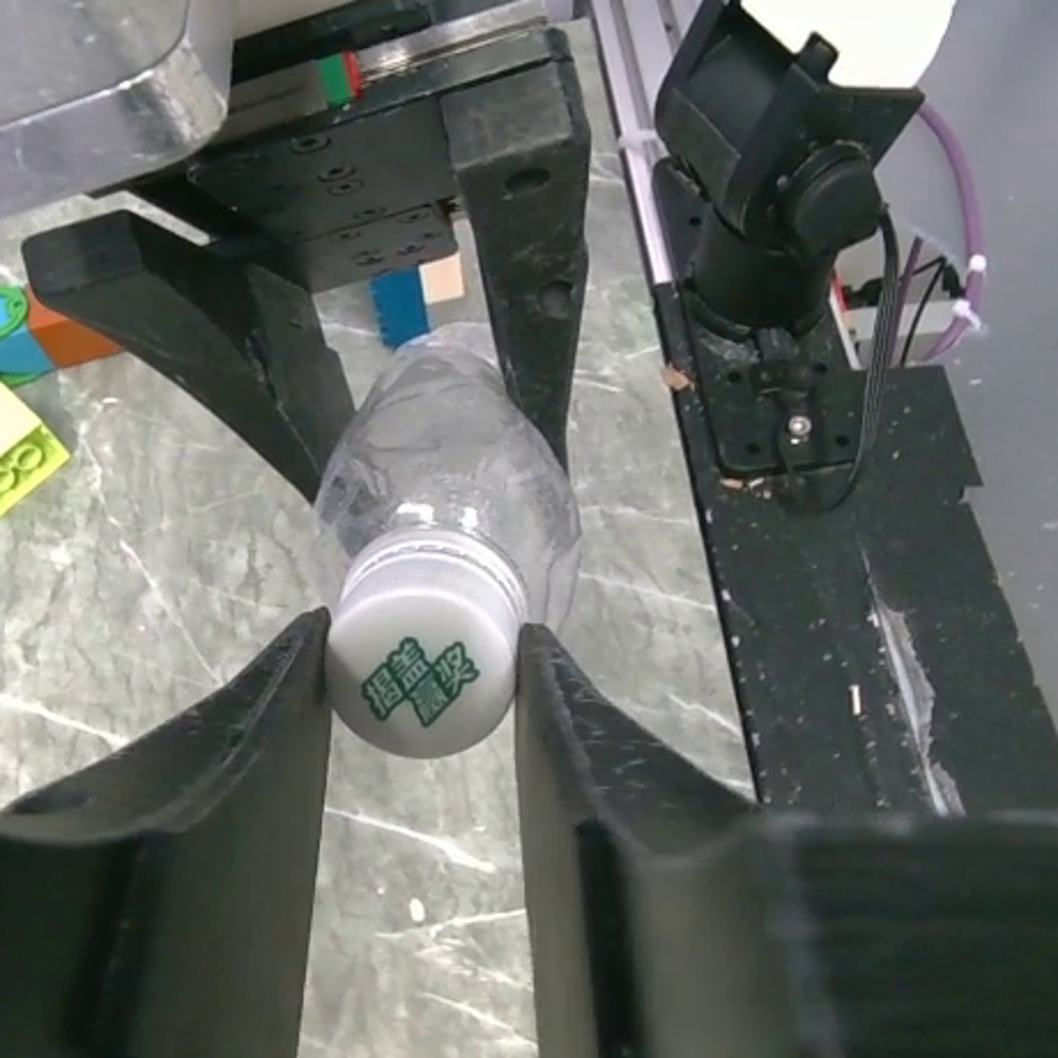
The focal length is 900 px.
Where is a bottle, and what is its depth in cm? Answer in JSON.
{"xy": [447, 507], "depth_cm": 15.9}
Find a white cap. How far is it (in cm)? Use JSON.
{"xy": [431, 612], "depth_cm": 13.2}
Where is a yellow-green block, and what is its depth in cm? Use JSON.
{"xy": [12, 451], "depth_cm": 42.0}
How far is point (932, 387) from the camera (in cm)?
41.8
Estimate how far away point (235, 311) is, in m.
0.170
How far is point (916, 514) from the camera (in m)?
0.390
